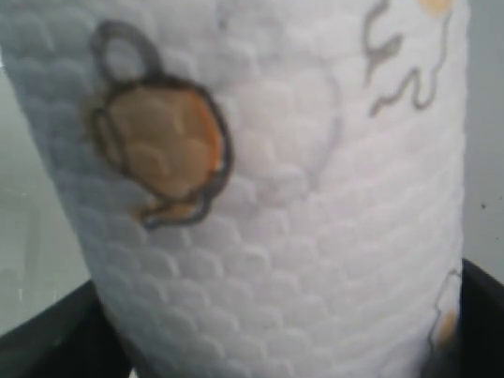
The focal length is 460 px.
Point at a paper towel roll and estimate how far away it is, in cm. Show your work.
Location: (294, 284)
Endpoints: (55, 183), (462, 183)
Span in the image = 462 - 55 = 407 px
Real span ~ 6.3 cm
Depth = focal length * real span / span in the image = 460 * 6.3 / 407 = 7.1 cm
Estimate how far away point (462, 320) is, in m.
0.102
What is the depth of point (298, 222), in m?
0.060
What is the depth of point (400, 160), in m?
0.063
